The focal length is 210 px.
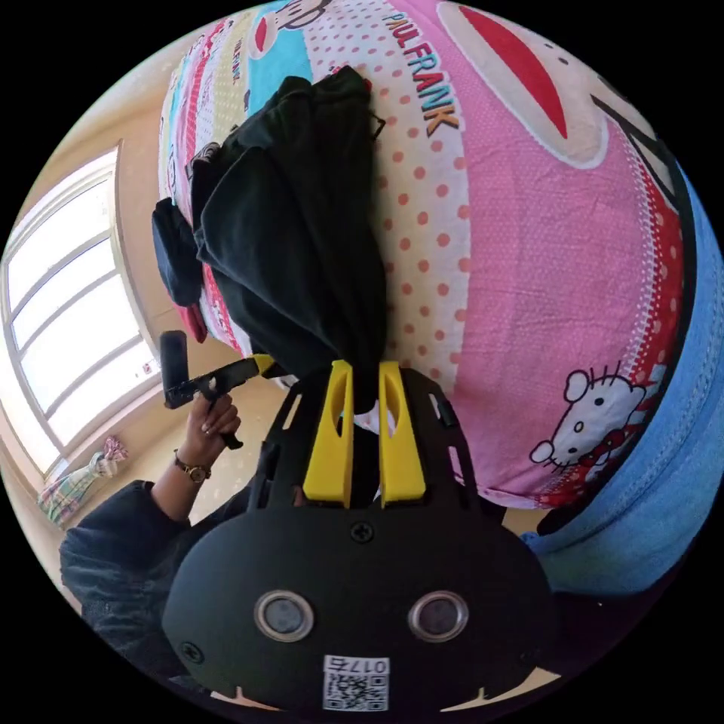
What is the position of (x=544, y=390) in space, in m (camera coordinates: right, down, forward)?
(0.117, 0.014, 0.105)

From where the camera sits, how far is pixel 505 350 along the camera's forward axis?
0.377 feet

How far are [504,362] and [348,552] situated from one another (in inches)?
5.19

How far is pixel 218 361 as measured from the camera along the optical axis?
1.448m

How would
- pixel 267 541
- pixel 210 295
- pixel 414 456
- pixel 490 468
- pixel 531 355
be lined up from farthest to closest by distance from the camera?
pixel 210 295 > pixel 490 468 > pixel 531 355 > pixel 414 456 > pixel 267 541

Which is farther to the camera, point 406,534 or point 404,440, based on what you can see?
point 404,440

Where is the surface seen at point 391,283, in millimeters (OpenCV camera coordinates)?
(21, -60, 143)

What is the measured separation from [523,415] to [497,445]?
3.5cm

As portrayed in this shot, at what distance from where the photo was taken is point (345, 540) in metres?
0.042

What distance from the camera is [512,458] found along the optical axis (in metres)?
0.135

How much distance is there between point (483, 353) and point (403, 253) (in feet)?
0.278

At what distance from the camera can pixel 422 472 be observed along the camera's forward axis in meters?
0.064

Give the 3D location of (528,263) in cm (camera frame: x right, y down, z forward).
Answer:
(9.1, -5.7, 8.6)

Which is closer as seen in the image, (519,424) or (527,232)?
(527,232)

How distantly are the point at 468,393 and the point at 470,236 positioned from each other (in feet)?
0.344

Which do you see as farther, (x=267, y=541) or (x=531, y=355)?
(x=531, y=355)

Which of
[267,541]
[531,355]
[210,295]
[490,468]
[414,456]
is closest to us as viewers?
[267,541]

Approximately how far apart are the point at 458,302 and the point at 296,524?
0.138 meters

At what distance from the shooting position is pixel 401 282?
139 millimetres

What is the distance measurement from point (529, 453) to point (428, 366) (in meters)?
0.107

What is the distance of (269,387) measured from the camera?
164.5 centimetres

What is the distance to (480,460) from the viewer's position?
155mm

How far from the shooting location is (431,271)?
12.3 centimetres
